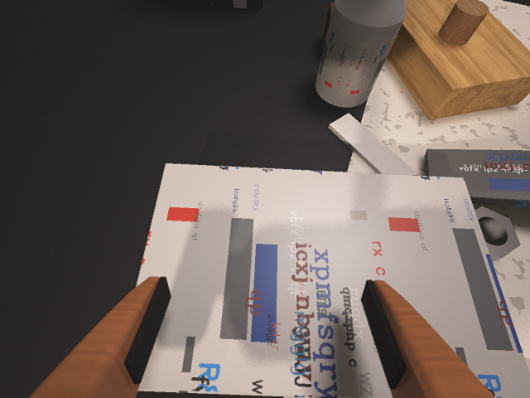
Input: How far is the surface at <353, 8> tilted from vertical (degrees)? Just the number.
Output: 32
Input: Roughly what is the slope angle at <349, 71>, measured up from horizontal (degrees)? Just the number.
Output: 90
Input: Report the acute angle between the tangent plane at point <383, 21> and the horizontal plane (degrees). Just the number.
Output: 58
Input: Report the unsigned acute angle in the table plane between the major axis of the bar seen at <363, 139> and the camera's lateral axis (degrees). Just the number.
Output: 53
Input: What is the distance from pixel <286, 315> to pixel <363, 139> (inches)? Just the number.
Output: 6.5
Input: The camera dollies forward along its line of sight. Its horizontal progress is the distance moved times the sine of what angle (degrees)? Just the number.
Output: 27
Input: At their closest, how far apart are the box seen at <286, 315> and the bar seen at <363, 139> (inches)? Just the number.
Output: 0.6
